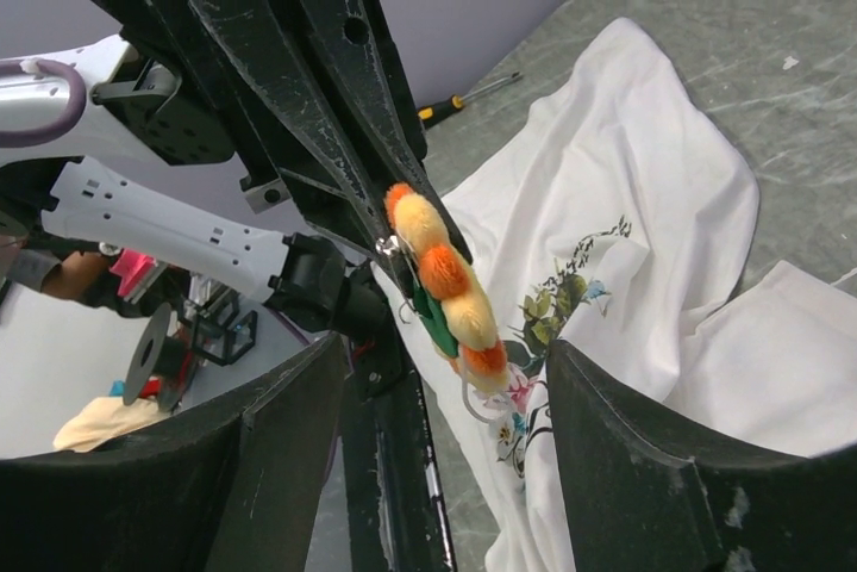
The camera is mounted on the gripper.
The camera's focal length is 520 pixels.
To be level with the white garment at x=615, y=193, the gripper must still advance twenty-eight centimetres.
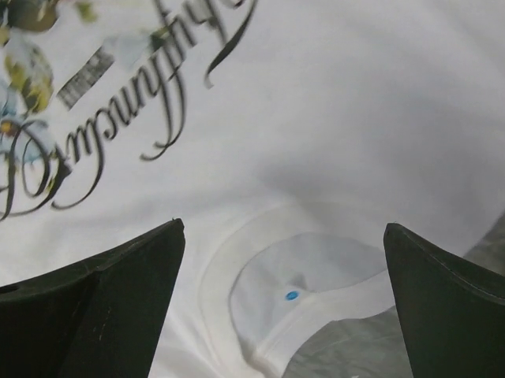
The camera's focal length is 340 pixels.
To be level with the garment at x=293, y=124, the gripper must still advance seven centimetres.
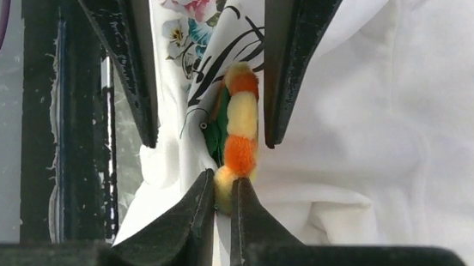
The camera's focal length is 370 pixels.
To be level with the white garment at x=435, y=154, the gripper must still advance five centimetres.
